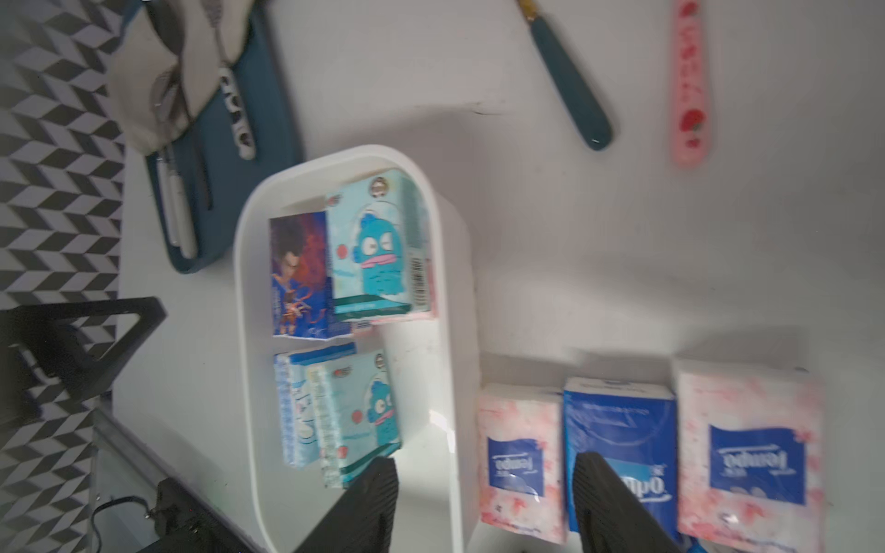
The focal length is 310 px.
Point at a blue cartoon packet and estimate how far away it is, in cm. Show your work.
Pixel: (299, 272)
Edges: (293, 215), (313, 338)
Span in the image = sqrt((313 - 293)**2 + (338 - 215)**2) = 125 px
True span ~ 7.4 cm
Distance = focal length * true span / span in the image = 310 * 7.4 / 125 = 18.4 cm
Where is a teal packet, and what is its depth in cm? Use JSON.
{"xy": [369, 248], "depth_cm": 16.9}
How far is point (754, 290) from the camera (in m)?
0.15
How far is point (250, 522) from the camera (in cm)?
32.3
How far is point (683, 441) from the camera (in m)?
0.15
